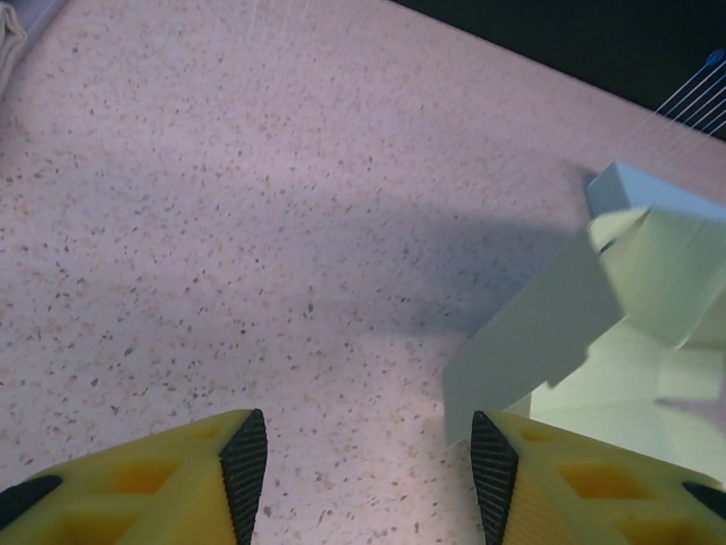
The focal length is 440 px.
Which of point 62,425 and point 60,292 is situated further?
point 60,292

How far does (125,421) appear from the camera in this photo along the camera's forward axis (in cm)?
19.1

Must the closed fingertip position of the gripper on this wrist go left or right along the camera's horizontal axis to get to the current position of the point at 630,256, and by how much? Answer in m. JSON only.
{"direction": "right", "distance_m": 0.108}

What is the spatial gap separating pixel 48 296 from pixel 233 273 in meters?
0.087

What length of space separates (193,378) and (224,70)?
0.780 feet

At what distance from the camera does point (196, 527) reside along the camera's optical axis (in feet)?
0.195

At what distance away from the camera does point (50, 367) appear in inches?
7.52

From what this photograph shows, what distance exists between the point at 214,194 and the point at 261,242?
4.2 centimetres

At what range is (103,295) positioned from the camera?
215mm

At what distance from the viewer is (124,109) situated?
0.278 m

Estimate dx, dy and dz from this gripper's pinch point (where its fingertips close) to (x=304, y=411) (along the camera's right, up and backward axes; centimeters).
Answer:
(-3.1, -3.6, -12.9)

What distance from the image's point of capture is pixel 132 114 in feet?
0.916

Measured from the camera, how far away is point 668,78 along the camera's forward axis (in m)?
0.581

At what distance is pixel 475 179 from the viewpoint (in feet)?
1.238

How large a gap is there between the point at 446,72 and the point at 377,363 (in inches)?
13.43

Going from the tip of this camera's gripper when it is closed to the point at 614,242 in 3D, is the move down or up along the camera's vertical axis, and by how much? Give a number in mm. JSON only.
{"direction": "up", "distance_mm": 46}

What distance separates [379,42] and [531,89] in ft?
0.638

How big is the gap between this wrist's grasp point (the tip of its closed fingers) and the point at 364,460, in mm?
140

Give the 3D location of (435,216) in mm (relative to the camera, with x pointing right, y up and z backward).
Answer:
(54, 42, -334)

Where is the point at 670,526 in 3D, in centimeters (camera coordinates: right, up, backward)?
(3.9, -3.2, -5.6)

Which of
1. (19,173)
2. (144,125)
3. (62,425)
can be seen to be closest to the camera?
(62,425)

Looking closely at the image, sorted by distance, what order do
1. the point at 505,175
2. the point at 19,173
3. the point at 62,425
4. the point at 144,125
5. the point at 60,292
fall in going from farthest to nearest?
the point at 505,175
the point at 144,125
the point at 19,173
the point at 60,292
the point at 62,425

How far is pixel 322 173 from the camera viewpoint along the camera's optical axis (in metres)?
0.314

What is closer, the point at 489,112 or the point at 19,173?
the point at 19,173

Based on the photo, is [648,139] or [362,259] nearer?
[362,259]

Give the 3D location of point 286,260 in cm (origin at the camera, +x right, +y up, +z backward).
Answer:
(-4.6, 0.7, -26.5)

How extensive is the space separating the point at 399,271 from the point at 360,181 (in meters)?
0.078
